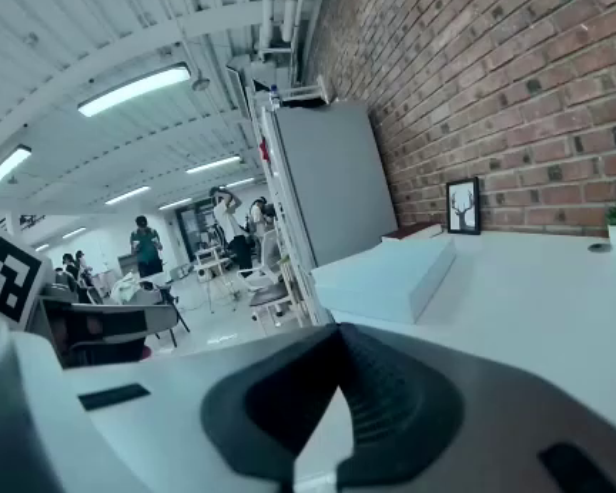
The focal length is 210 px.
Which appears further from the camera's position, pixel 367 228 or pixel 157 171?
pixel 157 171

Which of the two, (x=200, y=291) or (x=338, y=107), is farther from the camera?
(x=200, y=291)

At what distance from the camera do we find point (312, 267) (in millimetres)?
1061

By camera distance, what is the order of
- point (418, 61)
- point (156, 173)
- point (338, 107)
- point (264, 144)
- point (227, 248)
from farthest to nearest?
point (156, 173)
point (227, 248)
point (264, 144)
point (338, 107)
point (418, 61)

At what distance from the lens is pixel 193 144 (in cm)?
385.5

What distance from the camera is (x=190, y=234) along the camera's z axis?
413.5 cm

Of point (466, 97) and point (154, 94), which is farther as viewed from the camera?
point (154, 94)

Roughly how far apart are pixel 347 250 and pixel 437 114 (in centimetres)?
74.6

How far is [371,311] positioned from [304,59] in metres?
2.685

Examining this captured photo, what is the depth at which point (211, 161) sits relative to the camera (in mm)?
3956

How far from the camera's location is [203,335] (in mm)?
2625

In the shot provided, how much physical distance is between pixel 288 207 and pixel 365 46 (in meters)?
1.006

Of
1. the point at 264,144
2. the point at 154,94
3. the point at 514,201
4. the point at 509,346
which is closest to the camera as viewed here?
the point at 509,346

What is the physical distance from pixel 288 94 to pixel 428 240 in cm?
172.2

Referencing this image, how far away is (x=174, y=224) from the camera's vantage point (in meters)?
4.121

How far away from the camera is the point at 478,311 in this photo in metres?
0.303

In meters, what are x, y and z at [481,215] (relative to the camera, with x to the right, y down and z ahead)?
(0.616, -0.096, 0.617)

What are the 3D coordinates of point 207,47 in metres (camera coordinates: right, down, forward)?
(-1.171, -2.064, 1.675)

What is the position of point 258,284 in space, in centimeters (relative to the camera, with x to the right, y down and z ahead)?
(-52.3, 40.3, 230.1)

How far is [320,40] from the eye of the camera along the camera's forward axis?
136.2 cm

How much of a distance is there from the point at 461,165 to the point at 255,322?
2.560 metres

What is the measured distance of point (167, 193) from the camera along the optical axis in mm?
4013

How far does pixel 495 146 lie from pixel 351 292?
62.4 centimetres
